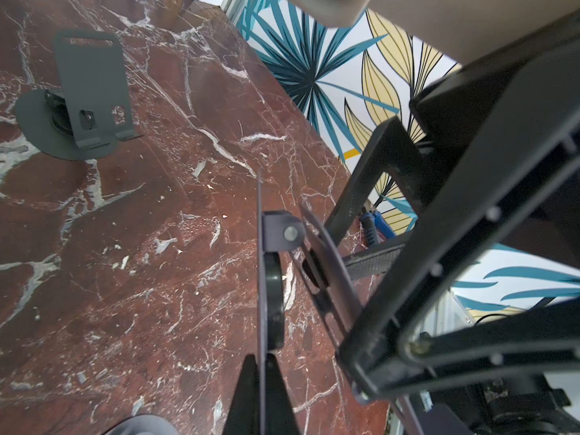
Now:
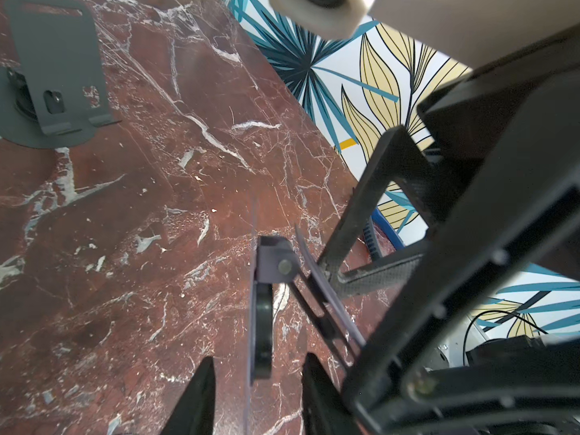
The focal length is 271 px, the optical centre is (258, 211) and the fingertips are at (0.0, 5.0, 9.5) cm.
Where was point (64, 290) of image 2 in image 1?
[94, 285]
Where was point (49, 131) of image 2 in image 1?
[83, 145]
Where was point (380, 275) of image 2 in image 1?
[373, 261]
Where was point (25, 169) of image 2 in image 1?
[60, 178]
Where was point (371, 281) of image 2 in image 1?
[364, 266]
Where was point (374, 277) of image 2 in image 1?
[366, 263]
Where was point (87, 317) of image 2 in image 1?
[114, 309]
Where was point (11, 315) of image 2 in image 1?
[50, 305]
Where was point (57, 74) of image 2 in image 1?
[92, 96]
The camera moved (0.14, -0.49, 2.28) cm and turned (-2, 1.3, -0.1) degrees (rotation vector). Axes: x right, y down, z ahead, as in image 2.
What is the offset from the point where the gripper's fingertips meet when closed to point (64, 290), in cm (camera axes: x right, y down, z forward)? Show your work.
Same point in image 1: (94, 285)
Lens distortion: small
Corrected for the turn = (94, 285) rotated by (2, -1.3, 0.1) degrees = (87, 276)
Parallax in x = 87 - 64 = 23 px
Pixels from centre = 87 - 258 = -171 px
Depth = (focal length * move right - pixels from centre * move ahead) / parallax = (271 * 0.14 - (-171) * 2.28) / 23 = (37.94 - (-389.88)) / 23 = 427.82 / 23 = 18.6 cm
Right of the camera: about -13.4 cm
Down from the camera: about 5.1 cm
Offset = (right, down, depth) - fingertips = (-13.4, 5.1, 18.6) - (0.0, 5.0, 9.5) = (-13.4, 0.1, 9.1) cm
Between the fingers? no
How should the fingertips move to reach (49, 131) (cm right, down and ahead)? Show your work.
Same point in image 1: (83, 145)
Lens distortion: small
Corrected for the turn = (83, 145) rotated by (2, -1.3, 0.1) degrees = (73, 133)
Parallax in x = 73 - 49 = 24 px
Pixels from centre = 73 - 258 = -185 px
Depth = (focal length * move right - pixels from centre * move ahead) / parallax = (271 * 0.14 - (-185) * 2.28) / 24 = (37.94 - (-421.8)) / 24 = 459.74 / 24 = 19.2 cm
Right of the camera: about -14.9 cm
Down from the camera: about -5.3 cm
Offset = (right, down, depth) - fingertips = (-14.9, -5.3, 19.2) - (0.0, 5.0, 9.5) = (-14.9, -10.3, 9.7) cm
Between the fingers? no
